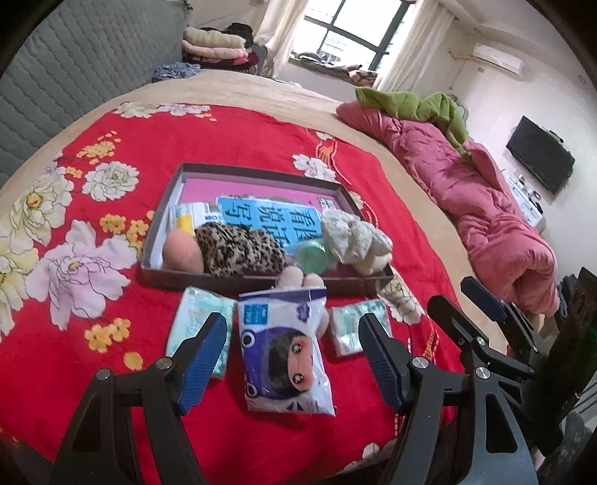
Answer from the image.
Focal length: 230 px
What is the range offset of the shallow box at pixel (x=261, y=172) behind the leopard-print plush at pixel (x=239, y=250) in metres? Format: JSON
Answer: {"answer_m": 0.167}
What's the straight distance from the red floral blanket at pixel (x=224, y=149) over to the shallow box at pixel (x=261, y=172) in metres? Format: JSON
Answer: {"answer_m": 0.128}
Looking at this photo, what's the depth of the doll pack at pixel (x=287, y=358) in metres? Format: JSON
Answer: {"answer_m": 0.165}
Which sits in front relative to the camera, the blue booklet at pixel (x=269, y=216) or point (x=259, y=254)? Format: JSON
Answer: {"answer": "point (x=259, y=254)"}
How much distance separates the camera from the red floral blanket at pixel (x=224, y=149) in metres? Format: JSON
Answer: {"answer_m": 0.432}
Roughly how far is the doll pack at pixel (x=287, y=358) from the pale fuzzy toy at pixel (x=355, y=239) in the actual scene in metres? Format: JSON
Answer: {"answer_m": 0.153}
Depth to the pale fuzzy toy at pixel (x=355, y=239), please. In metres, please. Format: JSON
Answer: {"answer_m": 0.256}
